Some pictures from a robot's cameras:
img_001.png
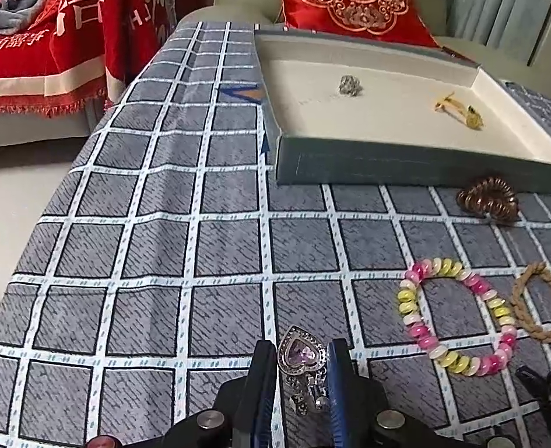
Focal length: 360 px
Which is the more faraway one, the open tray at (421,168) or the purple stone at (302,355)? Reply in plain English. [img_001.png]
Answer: The open tray is farther.
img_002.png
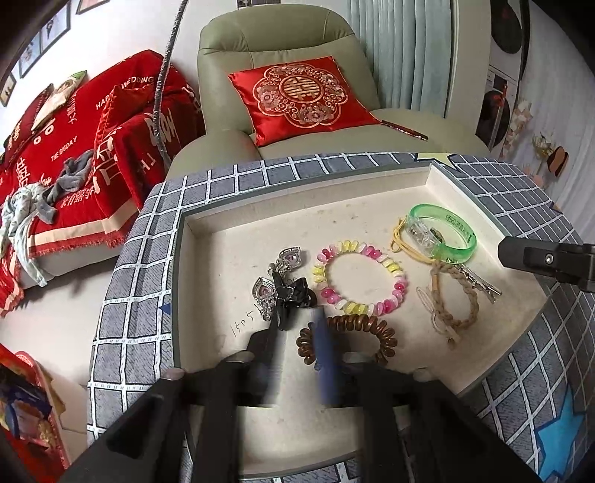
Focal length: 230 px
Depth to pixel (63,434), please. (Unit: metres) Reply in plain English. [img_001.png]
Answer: Roughly 0.112 m.
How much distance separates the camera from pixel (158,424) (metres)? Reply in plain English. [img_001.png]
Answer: Looks like 0.122 m.
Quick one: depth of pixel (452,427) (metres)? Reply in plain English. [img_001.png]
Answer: About 0.125 m from the camera.
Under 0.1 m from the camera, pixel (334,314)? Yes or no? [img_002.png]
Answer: No.
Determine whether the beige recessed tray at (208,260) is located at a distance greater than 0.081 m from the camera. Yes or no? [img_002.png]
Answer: Yes.
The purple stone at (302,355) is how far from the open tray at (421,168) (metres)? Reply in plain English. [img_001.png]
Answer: approx 0.153 m
